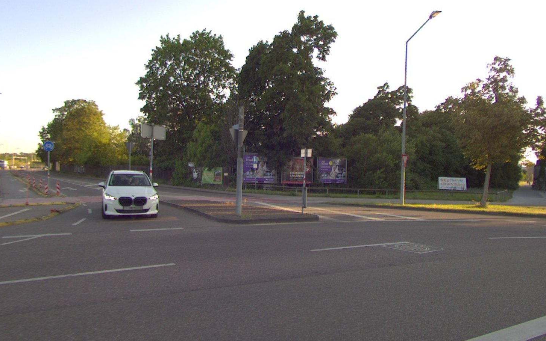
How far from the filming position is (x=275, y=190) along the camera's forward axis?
98.2ft

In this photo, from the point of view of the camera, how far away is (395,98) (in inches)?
2285

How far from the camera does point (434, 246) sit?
8566 mm

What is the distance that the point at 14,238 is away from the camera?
26.2 ft

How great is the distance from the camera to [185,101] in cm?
5576

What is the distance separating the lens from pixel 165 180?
4209 centimetres

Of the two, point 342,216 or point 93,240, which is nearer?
point 93,240

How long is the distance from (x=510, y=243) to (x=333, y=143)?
33.7m

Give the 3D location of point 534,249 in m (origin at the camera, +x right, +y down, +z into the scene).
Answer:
(5.74, 1.69, 8.64)

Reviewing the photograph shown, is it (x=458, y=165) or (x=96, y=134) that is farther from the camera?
(x=458, y=165)

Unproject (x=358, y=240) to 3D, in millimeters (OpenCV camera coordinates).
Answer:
(2025, 1620, 9105)

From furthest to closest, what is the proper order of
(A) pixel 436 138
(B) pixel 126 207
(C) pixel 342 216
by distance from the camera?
(A) pixel 436 138, (C) pixel 342 216, (B) pixel 126 207

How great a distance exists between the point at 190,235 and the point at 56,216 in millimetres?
5952

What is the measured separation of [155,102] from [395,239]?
157ft

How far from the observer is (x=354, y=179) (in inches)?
1565

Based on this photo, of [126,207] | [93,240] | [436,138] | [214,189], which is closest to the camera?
[93,240]

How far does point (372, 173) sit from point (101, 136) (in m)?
41.7

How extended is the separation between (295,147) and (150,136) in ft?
53.2

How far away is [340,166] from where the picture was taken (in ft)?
129

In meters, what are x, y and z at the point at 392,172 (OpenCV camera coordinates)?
(12.15, 0.25, 39.14)

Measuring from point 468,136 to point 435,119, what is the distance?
141 ft

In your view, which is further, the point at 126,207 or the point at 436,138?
the point at 436,138

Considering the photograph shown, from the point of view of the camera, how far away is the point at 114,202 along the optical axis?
11.6 m
